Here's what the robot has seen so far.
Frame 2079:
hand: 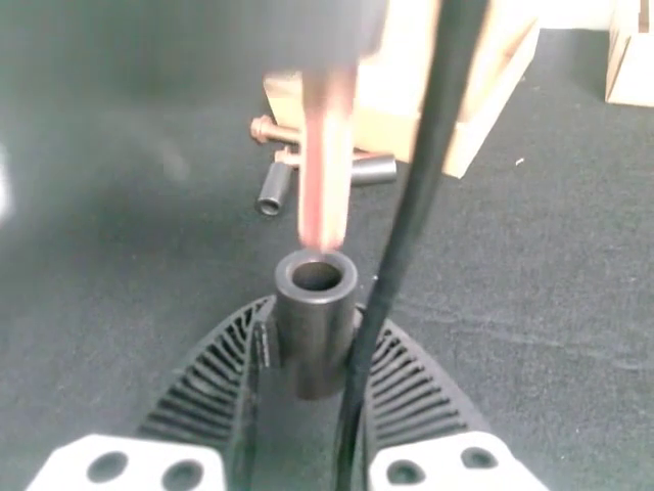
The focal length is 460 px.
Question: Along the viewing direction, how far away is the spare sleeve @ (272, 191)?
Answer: Approximately 31.1 cm

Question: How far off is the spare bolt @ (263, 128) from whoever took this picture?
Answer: Approximately 35.3 cm

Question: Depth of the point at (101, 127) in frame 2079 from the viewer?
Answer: Approximately 40.7 cm

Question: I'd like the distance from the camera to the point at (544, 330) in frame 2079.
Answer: Approximately 24.3 cm

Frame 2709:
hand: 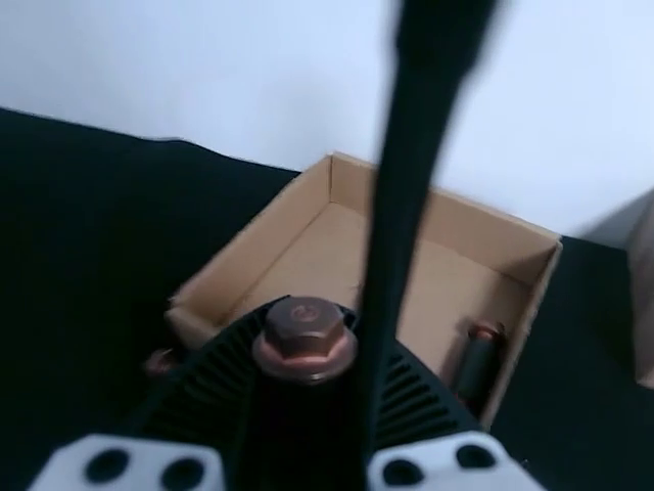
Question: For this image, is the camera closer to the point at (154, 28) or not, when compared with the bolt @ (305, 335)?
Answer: No

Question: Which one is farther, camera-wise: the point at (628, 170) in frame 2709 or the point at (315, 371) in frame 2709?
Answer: The point at (628, 170) in frame 2709

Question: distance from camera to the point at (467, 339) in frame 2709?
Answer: Approximately 27.6 cm

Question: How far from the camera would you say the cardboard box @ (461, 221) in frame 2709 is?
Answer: Approximately 30.0 cm

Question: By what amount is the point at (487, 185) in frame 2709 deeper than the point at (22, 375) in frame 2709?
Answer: Approximately 6.3 cm

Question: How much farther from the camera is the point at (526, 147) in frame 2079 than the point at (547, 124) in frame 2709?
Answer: 4.4 cm

